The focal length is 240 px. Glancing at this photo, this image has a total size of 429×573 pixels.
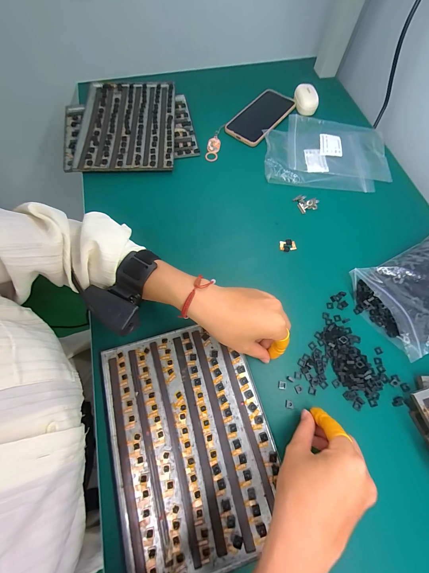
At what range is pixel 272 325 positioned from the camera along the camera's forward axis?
25.5cm

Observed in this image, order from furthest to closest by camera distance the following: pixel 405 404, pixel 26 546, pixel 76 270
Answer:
pixel 405 404 → pixel 76 270 → pixel 26 546

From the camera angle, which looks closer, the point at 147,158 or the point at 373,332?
the point at 373,332

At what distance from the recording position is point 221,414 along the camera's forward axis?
294 millimetres

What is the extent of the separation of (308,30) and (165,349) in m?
0.990

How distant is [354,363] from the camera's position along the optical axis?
310 millimetres

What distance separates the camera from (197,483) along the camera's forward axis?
0.268 meters

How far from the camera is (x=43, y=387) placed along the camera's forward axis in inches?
8.48

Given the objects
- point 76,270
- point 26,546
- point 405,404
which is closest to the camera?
point 26,546

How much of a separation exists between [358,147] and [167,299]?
48.2cm

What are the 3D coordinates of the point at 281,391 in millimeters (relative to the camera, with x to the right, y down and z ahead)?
(86, 134, 306)

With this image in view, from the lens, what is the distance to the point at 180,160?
1.476 ft

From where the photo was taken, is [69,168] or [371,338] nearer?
[371,338]

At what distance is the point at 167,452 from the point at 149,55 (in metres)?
0.884

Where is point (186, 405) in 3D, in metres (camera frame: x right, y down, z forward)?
(-0.035, 0.147, 0.297)

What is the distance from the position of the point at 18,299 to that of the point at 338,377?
1.296 ft

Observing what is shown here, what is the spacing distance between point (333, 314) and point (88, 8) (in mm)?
819

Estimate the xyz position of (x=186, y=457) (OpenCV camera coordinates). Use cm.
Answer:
(-3.2, 19.7, 27.7)

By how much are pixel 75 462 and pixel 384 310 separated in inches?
16.30

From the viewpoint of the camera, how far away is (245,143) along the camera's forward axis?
1.552 feet

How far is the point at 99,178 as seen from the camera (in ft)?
1.441

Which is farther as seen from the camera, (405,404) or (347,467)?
(405,404)

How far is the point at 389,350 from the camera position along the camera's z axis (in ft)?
1.079
